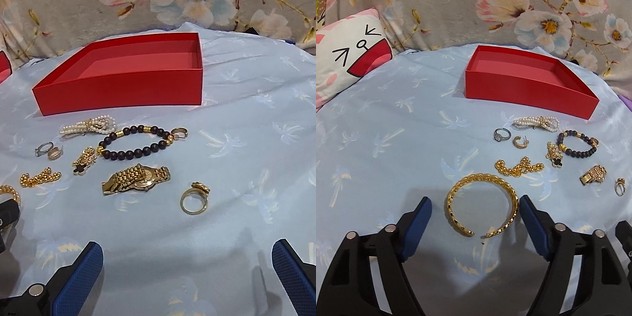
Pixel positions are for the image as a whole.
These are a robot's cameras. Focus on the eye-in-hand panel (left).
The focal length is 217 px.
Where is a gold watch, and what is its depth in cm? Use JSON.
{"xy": [136, 179], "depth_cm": 17.0}
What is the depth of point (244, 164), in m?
0.191
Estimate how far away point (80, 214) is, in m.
0.154
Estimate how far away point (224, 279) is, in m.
0.123
